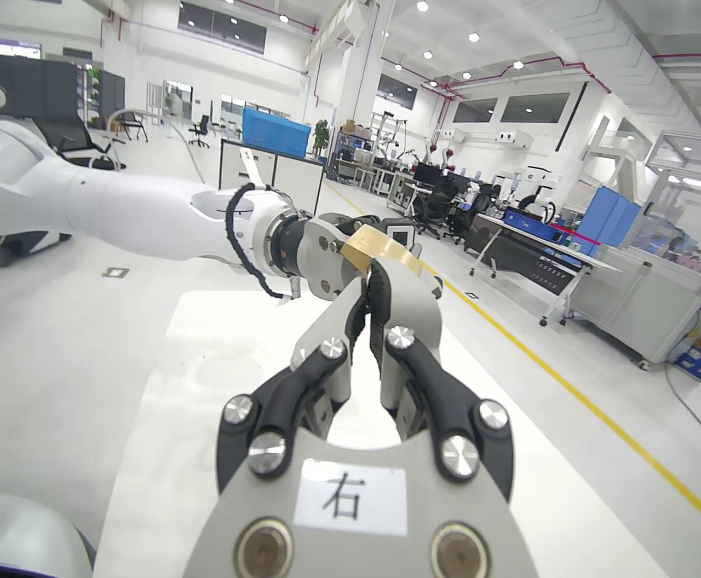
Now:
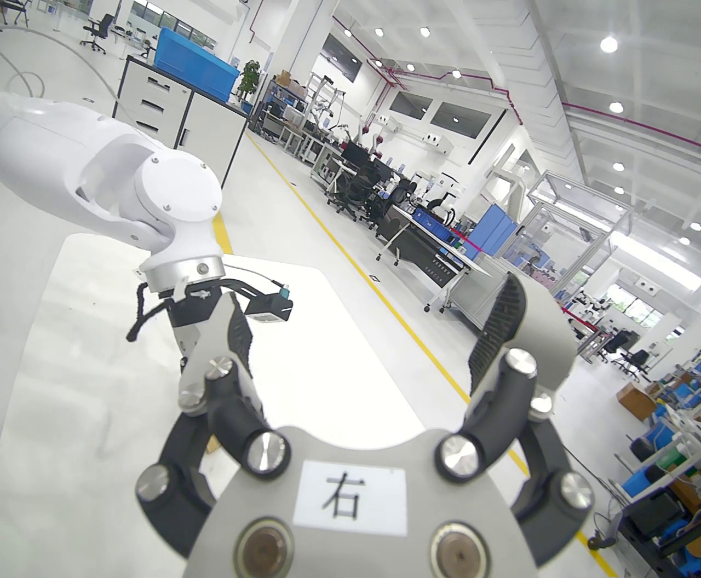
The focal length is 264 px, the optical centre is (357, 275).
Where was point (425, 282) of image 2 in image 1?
[534, 292]
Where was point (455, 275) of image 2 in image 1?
[573, 277]
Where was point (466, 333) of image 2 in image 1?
[602, 346]
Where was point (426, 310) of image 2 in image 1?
[542, 324]
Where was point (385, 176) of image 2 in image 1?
[463, 187]
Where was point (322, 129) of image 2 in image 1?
[390, 160]
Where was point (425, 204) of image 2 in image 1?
[515, 205]
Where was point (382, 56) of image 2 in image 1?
[435, 76]
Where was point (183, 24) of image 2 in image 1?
[262, 108]
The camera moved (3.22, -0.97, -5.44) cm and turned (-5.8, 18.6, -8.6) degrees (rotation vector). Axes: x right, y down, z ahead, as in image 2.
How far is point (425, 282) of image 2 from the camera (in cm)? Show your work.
Same point in image 1: (534, 292)
Lens distortion: small
Corrected for the turn = (534, 292) rotated by (5.8, -18.6, 8.6) degrees = (427, 281)
Parallax in x = 427 - 425 = 2 px, too small to triangulate
Depth: about 408.9 cm
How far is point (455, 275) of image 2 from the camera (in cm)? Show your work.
Same point in image 1: (573, 277)
Lens distortion: small
Corrected for the turn = (573, 277) rotated by (5.8, -18.6, 8.6) degrees = (456, 273)
Parallax in y = 273 - 275 = -2 px, too small to triangulate
Depth: about 309.5 cm
